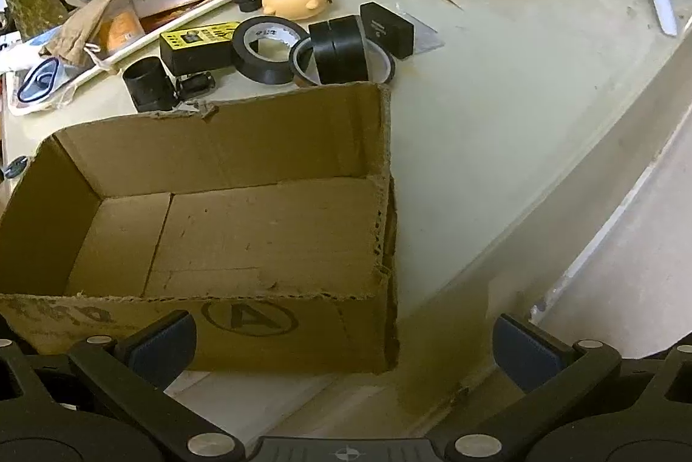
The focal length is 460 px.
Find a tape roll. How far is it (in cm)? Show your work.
Position in the image: (337, 40)
Opposite edges: (315, 57), (365, 46)
Size in pixels = √((365 − 315)² + (57 − 46)²) = 51 px
True size ≈ 3.8 cm
Depth = focal length × true size / size in pixels = 460 × 3.8 / 51 = 34.3 cm
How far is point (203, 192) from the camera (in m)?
0.30
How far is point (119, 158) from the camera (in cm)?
28.0
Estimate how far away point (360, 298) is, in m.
0.16
